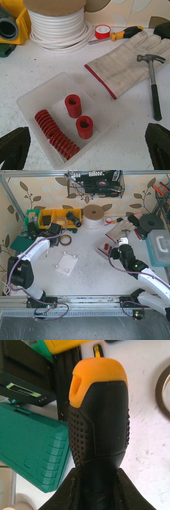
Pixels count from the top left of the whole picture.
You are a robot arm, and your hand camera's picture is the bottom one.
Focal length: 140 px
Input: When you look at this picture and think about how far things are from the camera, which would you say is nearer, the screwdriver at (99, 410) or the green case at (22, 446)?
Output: The screwdriver, by the look of it.
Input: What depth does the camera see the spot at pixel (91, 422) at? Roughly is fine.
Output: It's roughly 7 cm from the lens.
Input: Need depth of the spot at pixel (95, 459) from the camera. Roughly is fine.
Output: That's 8 cm.
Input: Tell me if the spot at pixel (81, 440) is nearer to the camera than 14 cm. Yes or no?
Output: yes
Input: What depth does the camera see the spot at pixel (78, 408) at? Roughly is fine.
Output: It's about 8 cm away.
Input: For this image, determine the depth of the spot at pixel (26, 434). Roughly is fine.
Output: Somewhere near 28 cm.
